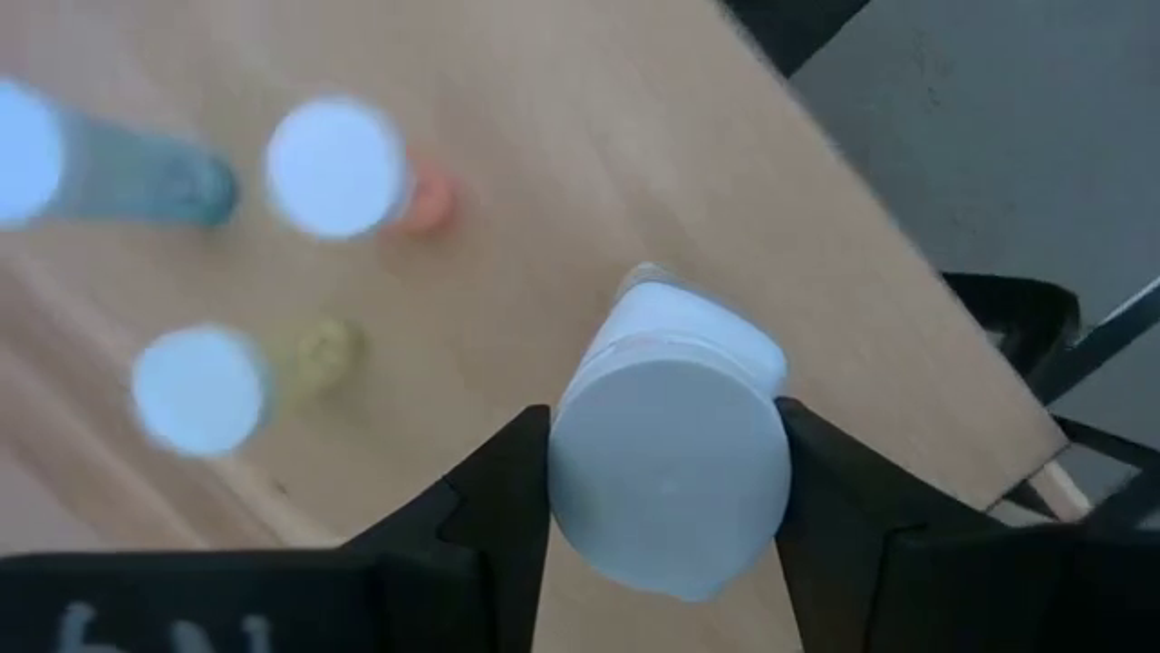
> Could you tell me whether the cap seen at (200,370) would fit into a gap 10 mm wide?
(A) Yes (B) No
B
